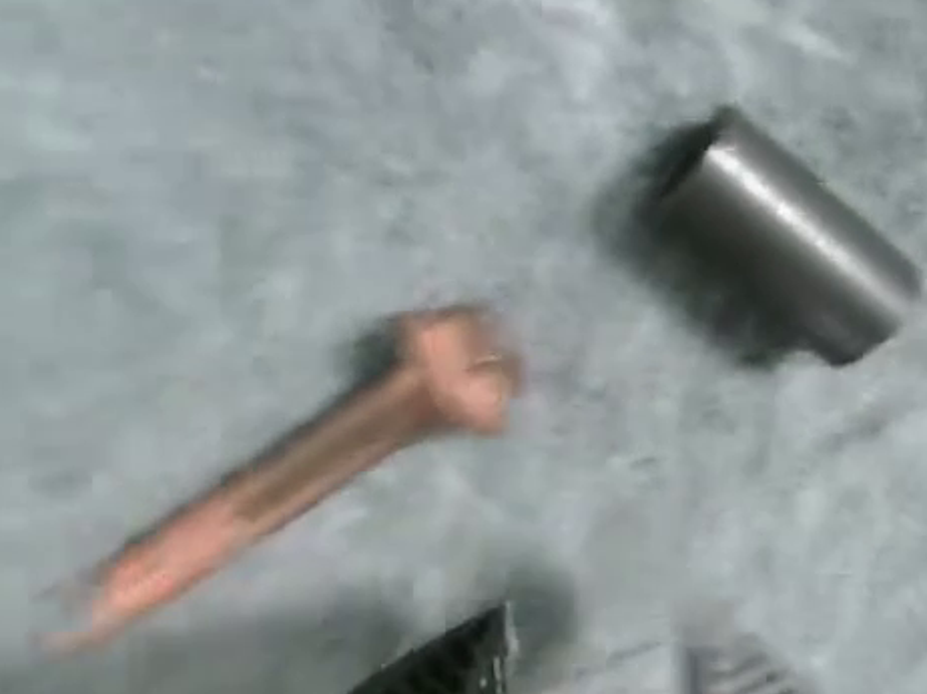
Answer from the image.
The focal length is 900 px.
Query: Is the blurred bolt @ (x=283, y=474) closer to the right or left edge of the photo?
Result: left
Query: When adding a border on one side to centre the blurred bolt @ (x=283, y=474), which side gets the border, right or left?
Result: left
